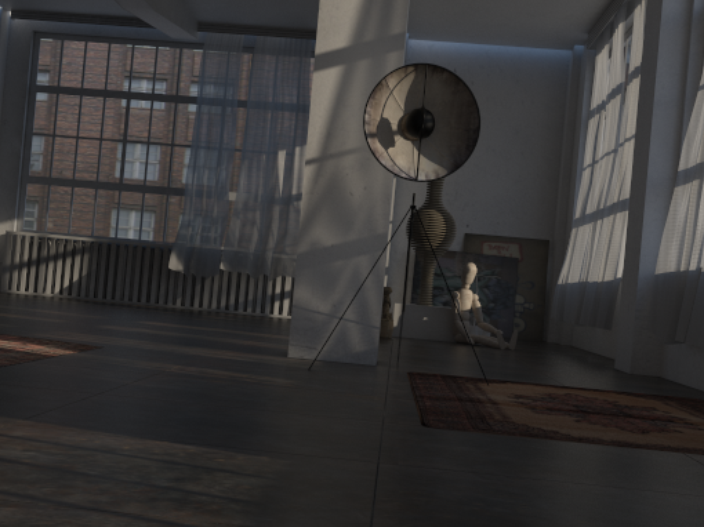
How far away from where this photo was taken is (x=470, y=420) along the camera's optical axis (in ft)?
16.3

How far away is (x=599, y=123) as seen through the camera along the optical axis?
47.4 ft

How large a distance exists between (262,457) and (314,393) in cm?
214

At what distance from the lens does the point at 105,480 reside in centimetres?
281

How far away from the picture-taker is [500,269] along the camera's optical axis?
16.8 metres

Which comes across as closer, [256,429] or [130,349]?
[256,429]

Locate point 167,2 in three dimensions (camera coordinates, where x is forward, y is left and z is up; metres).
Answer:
(14.70, 2.23, 3.16)

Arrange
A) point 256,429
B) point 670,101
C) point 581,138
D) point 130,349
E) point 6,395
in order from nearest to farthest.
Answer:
1. point 256,429
2. point 6,395
3. point 130,349
4. point 670,101
5. point 581,138

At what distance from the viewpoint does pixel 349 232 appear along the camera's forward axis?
809 cm

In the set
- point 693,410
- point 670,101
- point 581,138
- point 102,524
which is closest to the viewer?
point 102,524

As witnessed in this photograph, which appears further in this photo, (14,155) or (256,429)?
(14,155)

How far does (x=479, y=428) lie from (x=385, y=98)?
3.35 m

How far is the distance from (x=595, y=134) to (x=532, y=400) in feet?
28.9

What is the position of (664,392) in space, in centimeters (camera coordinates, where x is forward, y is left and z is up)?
(804, -202, -84)

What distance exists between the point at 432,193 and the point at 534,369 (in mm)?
4696

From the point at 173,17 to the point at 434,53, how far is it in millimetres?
3865

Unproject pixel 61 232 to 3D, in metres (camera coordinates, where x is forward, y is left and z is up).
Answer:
(17.15, 4.12, 0.44)

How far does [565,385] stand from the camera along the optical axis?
307 inches

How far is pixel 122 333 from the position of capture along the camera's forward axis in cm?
913

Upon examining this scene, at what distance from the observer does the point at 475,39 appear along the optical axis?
54.4ft

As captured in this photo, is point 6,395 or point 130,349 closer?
point 6,395

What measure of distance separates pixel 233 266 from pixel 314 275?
8.06 meters

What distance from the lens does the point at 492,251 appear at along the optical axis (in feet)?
55.4
